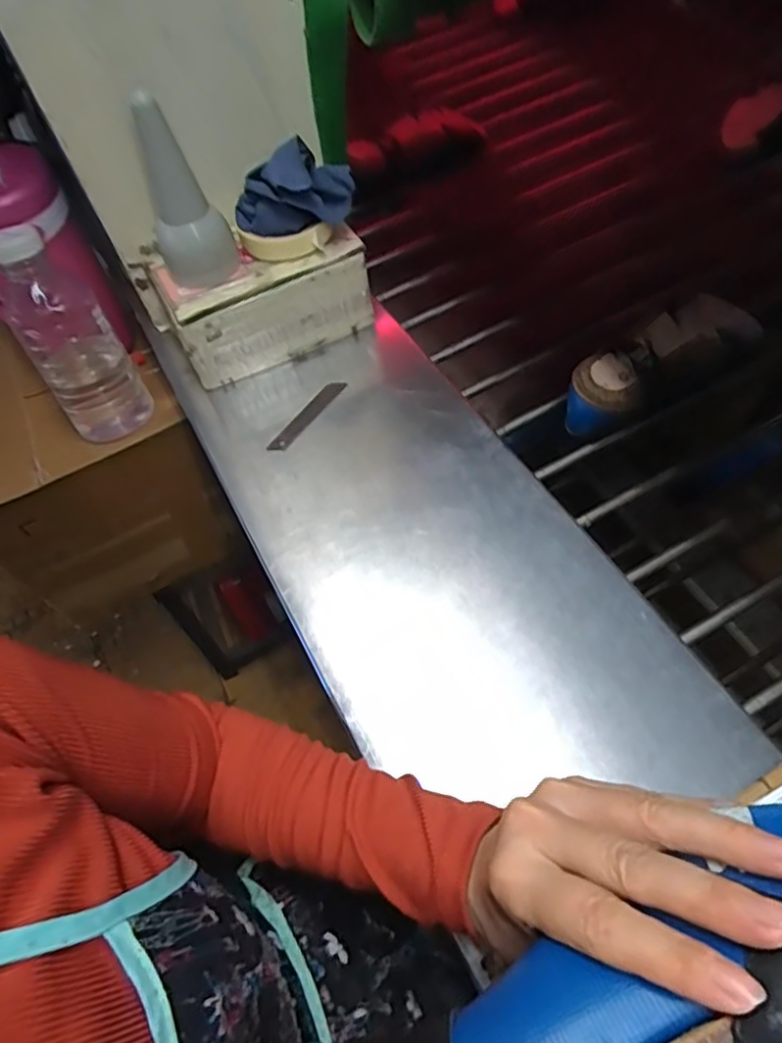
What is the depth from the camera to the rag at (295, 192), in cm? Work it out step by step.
Edges: (243, 189), (355, 189)
Physical span across the line of sight ≈ 10.2 cm
Span in pixels = 355 − 243 = 112 px
Focal length ≈ 630 px
Depth = focal length × physical span / span in pixels = 630 × 10.2 / 112 = 57.4 cm
